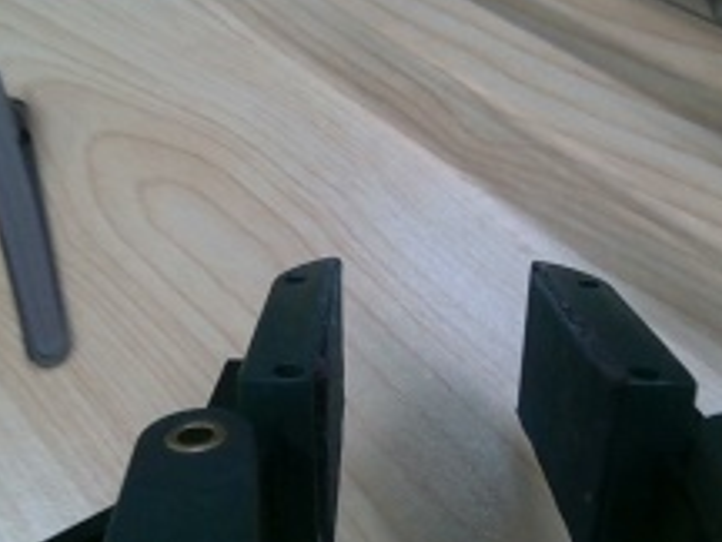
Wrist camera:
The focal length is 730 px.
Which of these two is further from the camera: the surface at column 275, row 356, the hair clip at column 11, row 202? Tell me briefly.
The hair clip at column 11, row 202 is farther.
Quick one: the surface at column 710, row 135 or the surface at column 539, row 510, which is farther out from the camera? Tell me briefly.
The surface at column 710, row 135 is further away.
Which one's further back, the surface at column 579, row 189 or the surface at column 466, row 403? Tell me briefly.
That's the surface at column 579, row 189.
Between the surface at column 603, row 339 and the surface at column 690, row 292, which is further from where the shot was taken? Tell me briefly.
It would be the surface at column 690, row 292.
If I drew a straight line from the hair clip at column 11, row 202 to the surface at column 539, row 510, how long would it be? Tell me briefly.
Roughly 0.125 m in a straight line.
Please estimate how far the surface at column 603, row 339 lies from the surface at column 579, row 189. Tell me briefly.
approx 0.069 m
